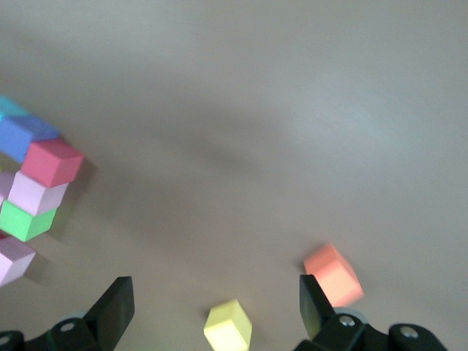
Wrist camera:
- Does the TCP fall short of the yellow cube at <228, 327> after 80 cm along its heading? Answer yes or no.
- no
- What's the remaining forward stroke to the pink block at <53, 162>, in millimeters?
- 323 mm
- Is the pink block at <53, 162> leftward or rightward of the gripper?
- left
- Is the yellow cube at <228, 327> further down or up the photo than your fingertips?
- down
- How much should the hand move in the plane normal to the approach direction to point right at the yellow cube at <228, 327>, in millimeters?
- 1 mm right; 239 mm down
